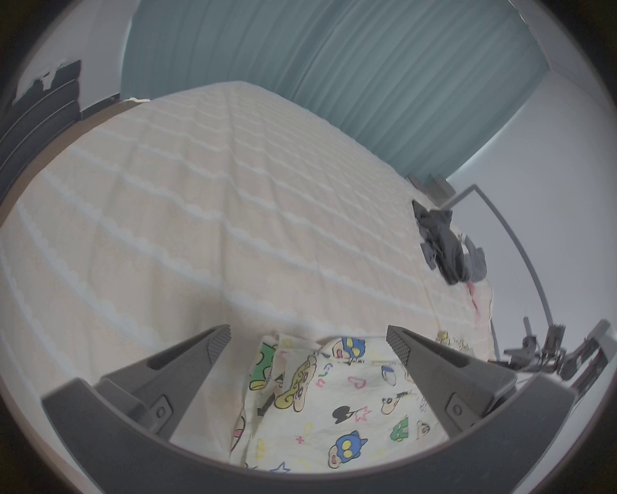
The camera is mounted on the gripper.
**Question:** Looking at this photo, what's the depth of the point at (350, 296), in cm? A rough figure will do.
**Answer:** About 25cm.

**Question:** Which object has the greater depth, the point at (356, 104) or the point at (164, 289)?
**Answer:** The point at (356, 104) is the more distant one.

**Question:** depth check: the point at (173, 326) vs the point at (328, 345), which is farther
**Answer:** That's the point at (328, 345).

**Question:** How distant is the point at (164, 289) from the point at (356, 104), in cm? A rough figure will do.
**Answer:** The distance is about 150cm.

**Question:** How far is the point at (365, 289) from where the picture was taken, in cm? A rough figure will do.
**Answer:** The camera is 27cm from the point at (365, 289).

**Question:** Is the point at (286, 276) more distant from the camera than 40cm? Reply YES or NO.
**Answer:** NO.

